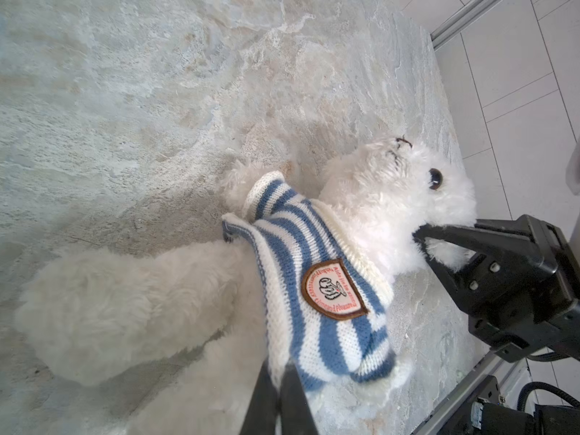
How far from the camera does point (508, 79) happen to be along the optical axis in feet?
2.004

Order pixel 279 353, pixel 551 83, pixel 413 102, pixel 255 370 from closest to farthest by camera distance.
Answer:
pixel 279 353 → pixel 255 370 → pixel 413 102 → pixel 551 83

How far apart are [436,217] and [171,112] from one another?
0.771ft

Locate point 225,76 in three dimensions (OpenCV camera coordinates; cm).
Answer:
(-6.7, -13.4, 25.3)

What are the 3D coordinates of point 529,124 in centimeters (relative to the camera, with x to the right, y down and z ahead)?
(52.9, -19.1, 58.3)

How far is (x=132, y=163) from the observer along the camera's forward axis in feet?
0.593

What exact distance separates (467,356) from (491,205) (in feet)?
1.228

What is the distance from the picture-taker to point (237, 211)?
222 mm

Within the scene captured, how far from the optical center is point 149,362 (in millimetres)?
157

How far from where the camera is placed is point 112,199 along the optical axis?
0.168 meters

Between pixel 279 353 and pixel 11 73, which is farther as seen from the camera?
pixel 11 73

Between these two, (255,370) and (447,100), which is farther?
(447,100)

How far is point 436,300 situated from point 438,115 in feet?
1.317

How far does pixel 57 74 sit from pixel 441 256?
319mm

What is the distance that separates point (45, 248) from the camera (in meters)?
0.140

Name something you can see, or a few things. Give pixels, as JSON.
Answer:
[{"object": "blue-and-white striped shirt", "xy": [318, 298]}]

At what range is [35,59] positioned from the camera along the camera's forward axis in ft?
0.529

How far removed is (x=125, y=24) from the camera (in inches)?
8.03
